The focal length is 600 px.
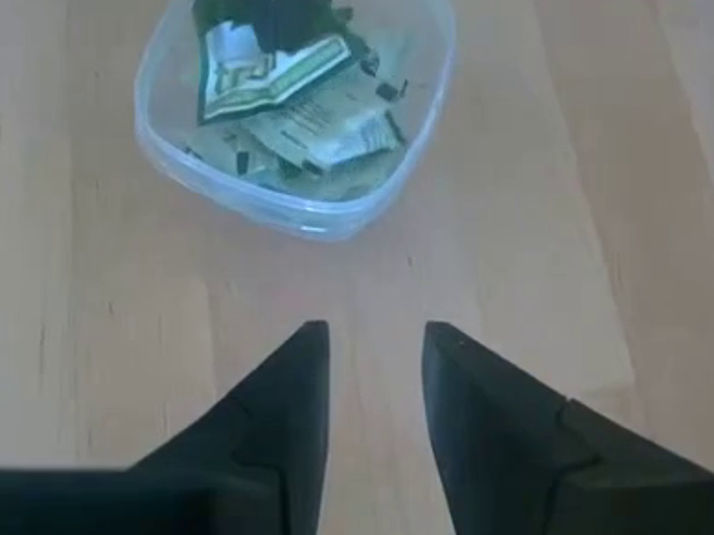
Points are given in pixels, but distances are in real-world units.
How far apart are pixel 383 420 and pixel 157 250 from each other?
99 millimetres

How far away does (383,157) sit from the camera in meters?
0.174

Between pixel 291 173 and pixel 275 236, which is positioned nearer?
pixel 291 173

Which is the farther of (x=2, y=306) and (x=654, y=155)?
(x=654, y=155)

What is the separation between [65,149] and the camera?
214 mm

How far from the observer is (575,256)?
0.217 metres

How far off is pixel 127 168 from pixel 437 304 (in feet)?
0.405

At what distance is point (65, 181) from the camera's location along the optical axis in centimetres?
21.1

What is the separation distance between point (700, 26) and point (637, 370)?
0.143 metres

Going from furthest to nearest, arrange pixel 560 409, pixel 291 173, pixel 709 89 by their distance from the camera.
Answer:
pixel 709 89
pixel 291 173
pixel 560 409

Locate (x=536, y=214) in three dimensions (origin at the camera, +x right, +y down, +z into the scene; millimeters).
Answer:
(65, -20, 220)

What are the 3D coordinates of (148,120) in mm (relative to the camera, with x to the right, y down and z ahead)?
(-63, -44, 172)

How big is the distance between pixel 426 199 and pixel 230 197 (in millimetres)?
84

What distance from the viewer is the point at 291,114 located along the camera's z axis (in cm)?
17.0

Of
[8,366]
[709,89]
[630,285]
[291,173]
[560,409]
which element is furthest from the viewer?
[709,89]

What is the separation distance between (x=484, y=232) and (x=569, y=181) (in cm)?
3.8

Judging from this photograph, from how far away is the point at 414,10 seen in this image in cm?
23.8

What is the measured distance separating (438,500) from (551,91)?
0.513 ft

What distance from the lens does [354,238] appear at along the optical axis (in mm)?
213

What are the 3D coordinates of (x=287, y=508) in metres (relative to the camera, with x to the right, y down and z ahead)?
(-0.007, 0.025, 0.062)

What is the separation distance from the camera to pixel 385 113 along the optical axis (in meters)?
0.177

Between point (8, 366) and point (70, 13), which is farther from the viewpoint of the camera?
point (70, 13)

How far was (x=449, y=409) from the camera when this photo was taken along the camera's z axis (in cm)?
8.8
